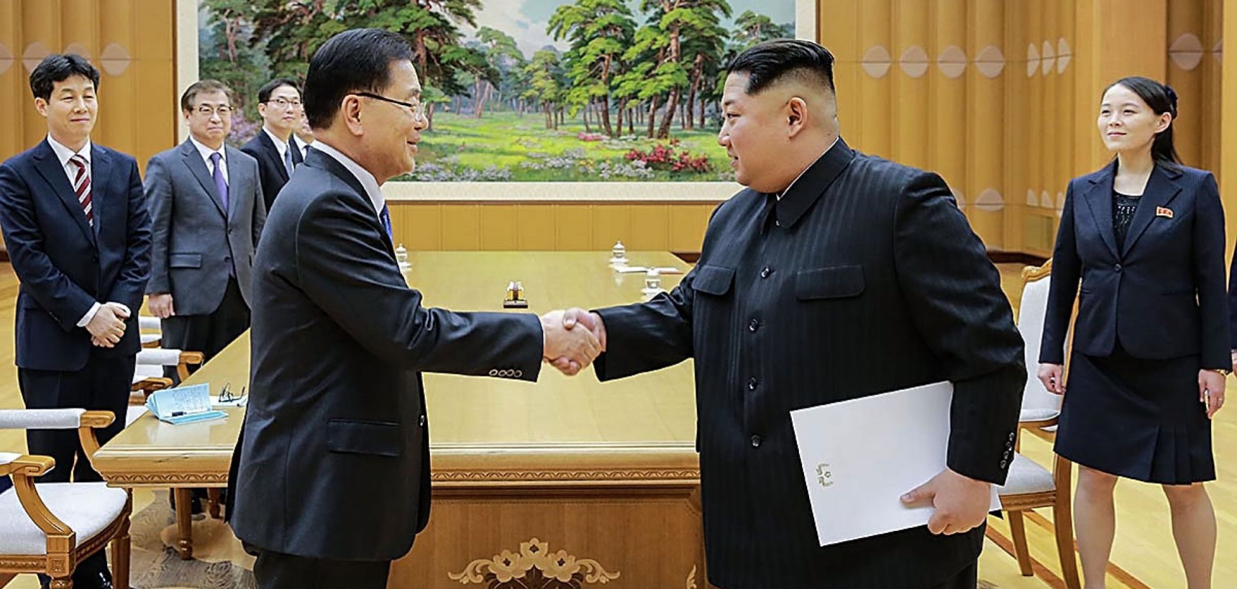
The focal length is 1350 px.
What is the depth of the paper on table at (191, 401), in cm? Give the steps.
Opposite edges: (146, 402), (226, 415)
Actual size ~ 19.7 cm
Apparent size = sqrt((226 - 146)**2 + (415 - 402)**2) = 81 px
Distance from the camera = focal length * actual size / apparent size = 1350 * 19.7 / 81 = 328.3 cm
